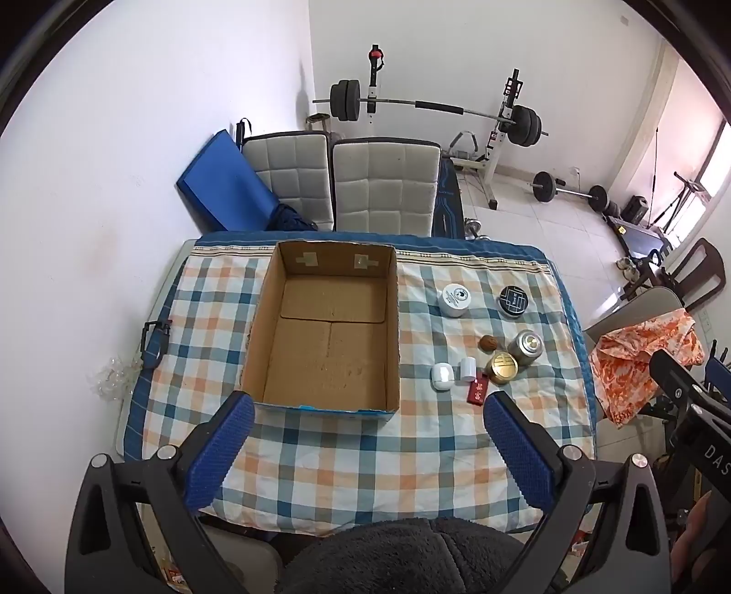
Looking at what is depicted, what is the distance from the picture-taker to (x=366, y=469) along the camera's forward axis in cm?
45.2

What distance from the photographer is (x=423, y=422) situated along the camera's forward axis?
50.3cm

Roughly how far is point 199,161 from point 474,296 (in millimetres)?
934

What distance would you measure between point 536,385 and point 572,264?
1.76 m

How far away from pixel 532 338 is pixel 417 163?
723 millimetres

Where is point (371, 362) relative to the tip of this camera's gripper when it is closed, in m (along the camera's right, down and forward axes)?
(0.009, 0.071, 0.431)

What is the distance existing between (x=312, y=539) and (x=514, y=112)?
8.044 feet

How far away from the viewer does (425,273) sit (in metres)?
0.68

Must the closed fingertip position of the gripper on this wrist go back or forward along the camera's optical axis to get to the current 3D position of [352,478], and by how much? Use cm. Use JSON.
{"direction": "forward", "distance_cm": 31.2}

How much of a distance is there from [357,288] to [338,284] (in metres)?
0.04

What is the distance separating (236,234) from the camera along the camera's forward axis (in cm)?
75.3

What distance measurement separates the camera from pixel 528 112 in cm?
137.1

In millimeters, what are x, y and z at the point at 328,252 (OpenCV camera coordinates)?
(-85, -126, 608)

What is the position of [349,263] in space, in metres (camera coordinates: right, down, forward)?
(-0.040, -0.106, 0.632)

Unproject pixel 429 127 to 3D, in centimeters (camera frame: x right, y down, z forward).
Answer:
(50.7, -149.1, 190.8)

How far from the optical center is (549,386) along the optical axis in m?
0.52

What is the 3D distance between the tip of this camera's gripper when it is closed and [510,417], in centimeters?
6.8

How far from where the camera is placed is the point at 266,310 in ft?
1.77

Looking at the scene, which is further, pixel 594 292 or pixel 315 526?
pixel 594 292

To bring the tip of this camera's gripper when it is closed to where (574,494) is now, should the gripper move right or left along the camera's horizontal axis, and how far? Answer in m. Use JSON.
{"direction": "right", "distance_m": 0.058}

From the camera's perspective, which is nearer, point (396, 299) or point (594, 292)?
point (396, 299)

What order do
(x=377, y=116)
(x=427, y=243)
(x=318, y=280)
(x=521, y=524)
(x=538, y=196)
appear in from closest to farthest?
(x=521, y=524) < (x=318, y=280) < (x=427, y=243) < (x=377, y=116) < (x=538, y=196)

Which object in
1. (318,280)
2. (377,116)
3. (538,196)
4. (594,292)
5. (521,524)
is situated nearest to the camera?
(521,524)

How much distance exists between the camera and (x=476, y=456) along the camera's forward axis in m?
0.46

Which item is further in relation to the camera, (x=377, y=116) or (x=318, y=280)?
(x=377, y=116)

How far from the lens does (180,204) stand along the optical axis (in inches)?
28.35

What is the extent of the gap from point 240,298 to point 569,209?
2864mm
